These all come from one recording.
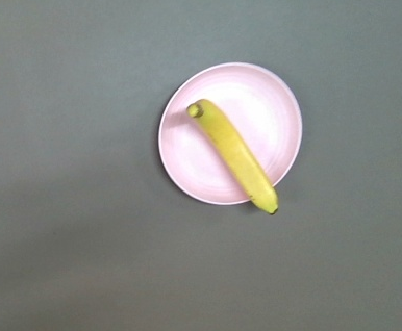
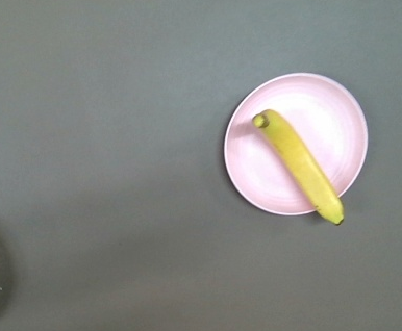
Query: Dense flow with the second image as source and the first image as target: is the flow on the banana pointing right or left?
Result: Left.
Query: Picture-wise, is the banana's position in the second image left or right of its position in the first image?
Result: Right.
